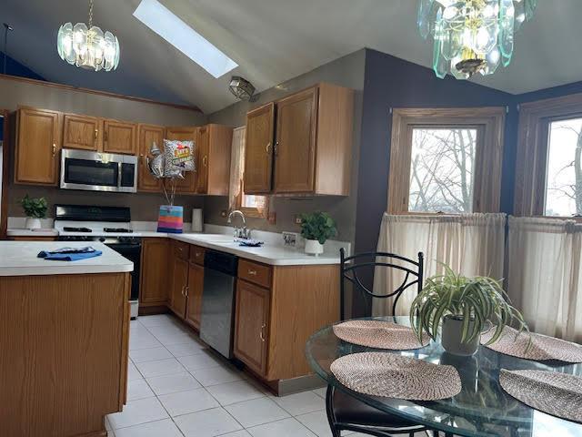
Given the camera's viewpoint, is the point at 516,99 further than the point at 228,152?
No

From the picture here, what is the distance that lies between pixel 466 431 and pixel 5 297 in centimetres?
192

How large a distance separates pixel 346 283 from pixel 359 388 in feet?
6.03

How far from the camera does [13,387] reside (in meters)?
1.87

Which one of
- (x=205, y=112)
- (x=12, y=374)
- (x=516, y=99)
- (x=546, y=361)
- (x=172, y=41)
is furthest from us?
(x=205, y=112)

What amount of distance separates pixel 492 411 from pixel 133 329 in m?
3.64

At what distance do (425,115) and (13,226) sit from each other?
4.34 metres

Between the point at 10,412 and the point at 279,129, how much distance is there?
7.80ft

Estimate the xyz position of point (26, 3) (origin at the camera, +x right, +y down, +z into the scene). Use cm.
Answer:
(-270, -220, 425)

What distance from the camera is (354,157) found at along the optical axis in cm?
295

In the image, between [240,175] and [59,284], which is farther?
[240,175]

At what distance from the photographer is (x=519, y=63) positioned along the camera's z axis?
239 centimetres

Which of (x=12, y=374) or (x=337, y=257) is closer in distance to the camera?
(x=12, y=374)

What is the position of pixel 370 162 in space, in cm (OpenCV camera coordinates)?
(56, -39, 291)

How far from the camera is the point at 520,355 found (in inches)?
56.2

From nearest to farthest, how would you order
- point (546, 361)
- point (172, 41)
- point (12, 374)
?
point (546, 361) < point (12, 374) < point (172, 41)

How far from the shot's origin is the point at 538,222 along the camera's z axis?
2432mm

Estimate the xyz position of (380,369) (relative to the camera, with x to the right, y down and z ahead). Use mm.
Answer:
(266, 447, 1231)

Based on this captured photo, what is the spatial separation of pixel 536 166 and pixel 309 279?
158 cm

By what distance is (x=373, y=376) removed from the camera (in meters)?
1.17

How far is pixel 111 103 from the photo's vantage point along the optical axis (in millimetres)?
4941

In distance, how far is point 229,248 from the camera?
3.18m

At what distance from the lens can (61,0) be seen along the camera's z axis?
13.3ft
